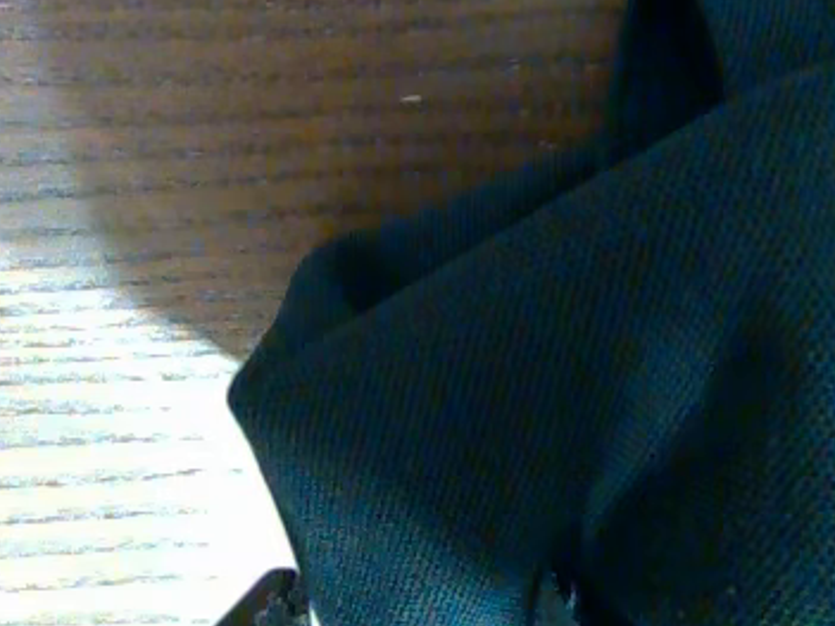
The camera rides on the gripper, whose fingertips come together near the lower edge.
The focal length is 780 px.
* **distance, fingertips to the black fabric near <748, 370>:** 5 centimeters.
